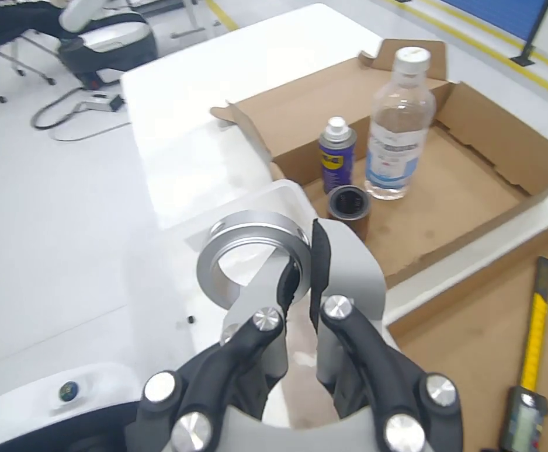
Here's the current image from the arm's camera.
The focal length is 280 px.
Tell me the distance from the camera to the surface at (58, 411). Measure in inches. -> 26.1 inches
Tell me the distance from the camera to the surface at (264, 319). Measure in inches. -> 3.3 inches
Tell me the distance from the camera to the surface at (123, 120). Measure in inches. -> 82.1 inches
